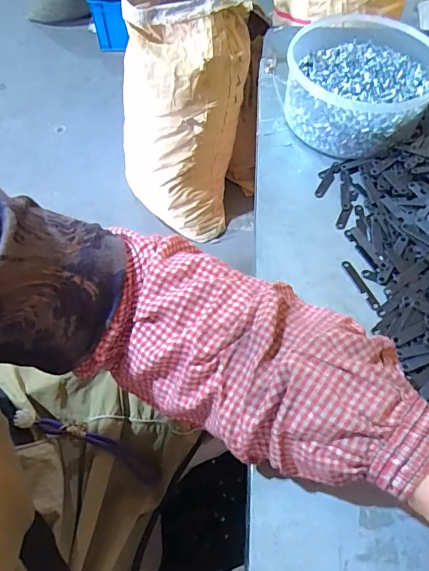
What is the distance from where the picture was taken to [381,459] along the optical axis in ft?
0.768

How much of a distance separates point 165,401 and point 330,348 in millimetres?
120

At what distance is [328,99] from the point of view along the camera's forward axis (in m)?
0.441

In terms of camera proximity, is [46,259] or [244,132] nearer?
[46,259]

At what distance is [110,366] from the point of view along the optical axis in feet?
1.074

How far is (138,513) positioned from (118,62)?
6.212ft

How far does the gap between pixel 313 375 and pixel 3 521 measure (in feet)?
0.665

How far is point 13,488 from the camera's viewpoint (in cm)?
27.1

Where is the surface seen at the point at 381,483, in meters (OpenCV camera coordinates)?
(0.093, 0.111, 0.245)

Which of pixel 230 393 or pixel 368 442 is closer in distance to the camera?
pixel 368 442

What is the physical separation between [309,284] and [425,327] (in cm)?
9.6

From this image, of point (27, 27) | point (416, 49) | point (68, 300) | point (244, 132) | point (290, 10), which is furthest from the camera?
point (27, 27)

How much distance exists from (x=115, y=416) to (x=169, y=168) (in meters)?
0.953

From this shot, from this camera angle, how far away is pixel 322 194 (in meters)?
0.440

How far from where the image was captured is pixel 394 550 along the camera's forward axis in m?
0.275

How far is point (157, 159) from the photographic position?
4.225 ft

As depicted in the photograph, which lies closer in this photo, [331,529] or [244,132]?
[331,529]

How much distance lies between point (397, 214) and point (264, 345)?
0.748 ft

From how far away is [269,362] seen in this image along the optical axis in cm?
26.1

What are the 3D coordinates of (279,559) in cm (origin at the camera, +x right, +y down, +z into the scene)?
(4.1, 17.1, 27.0)

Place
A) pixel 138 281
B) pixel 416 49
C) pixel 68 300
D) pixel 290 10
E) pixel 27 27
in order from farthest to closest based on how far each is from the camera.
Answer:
pixel 27 27 → pixel 290 10 → pixel 416 49 → pixel 138 281 → pixel 68 300

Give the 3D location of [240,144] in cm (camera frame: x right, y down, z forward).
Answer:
(9.0, -48.3, 153.8)

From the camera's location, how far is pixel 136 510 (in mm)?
481
